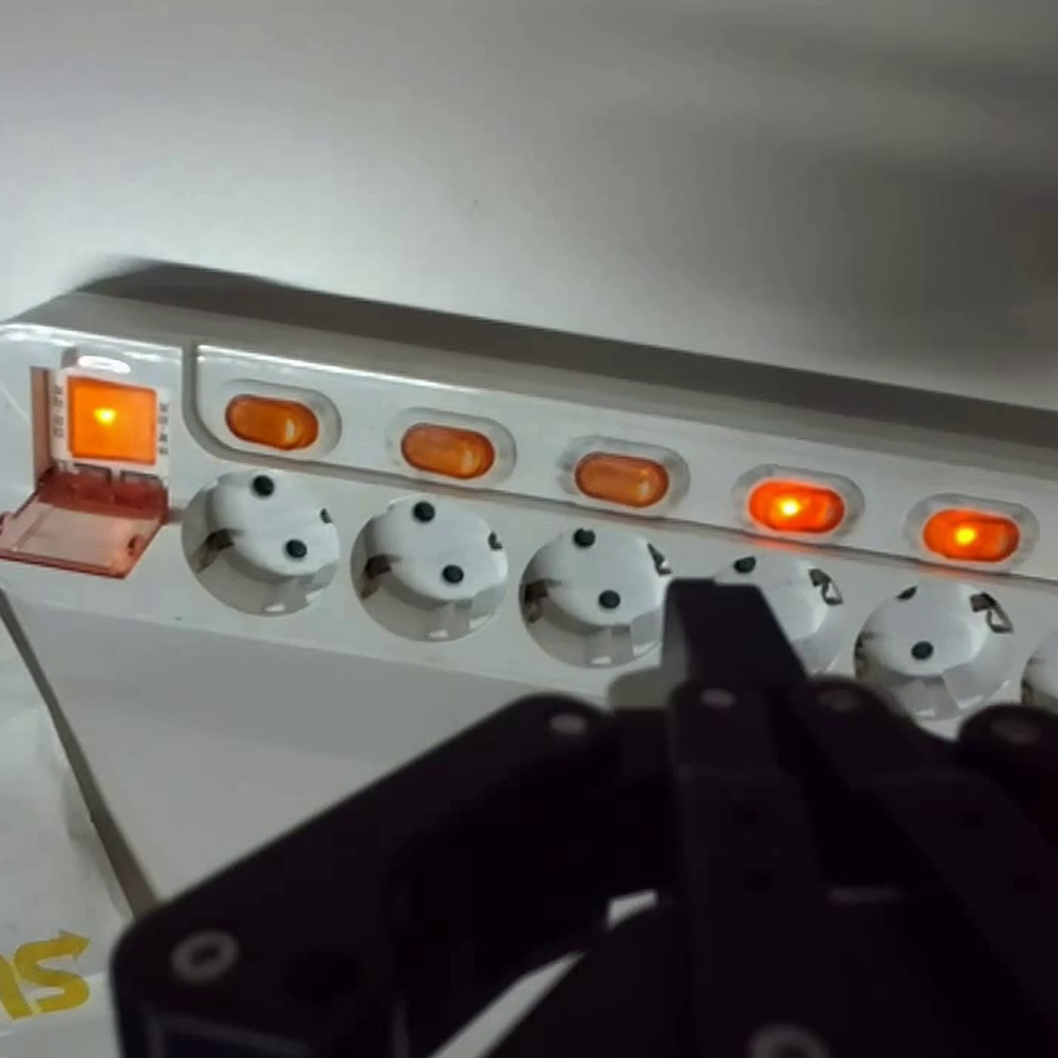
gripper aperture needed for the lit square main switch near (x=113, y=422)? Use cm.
2.3 centimeters
